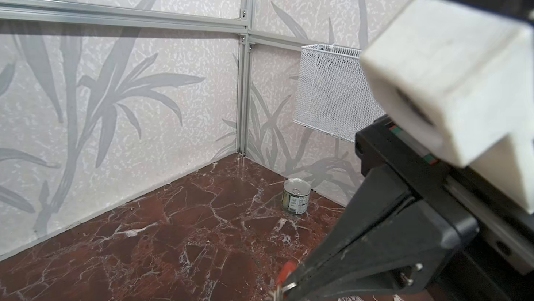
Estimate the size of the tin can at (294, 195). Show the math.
Physical span ≈ 9.1 cm
Opposite edges: (292, 213), (298, 178)
Span in the image = √((298 − 292)² + (213 − 178)²) = 36 px
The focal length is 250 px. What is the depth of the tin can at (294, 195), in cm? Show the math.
Depth = focal length × physical span ÷ span in the image = 250 × 9.1 ÷ 36 = 63.2 cm
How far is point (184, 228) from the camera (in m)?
0.57
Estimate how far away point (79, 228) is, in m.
0.53
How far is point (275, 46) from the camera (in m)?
0.76
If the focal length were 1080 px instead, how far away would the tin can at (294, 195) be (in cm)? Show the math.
Depth = focal length × physical span ÷ span in the image = 1080 × 9.1 ÷ 36 = 273.0 cm
